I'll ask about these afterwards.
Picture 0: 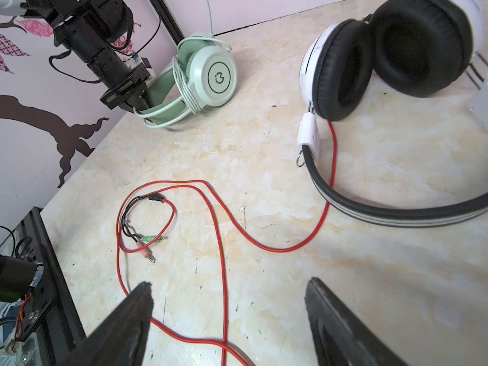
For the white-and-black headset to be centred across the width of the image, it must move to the left.
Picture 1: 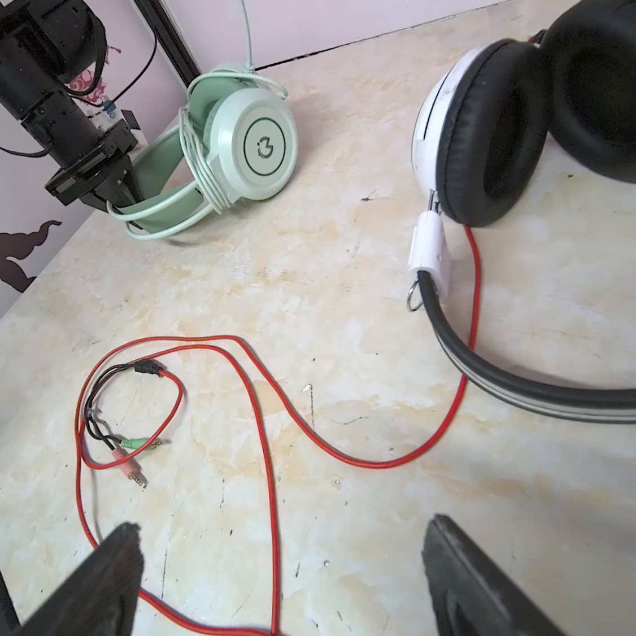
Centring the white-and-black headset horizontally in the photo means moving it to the left.
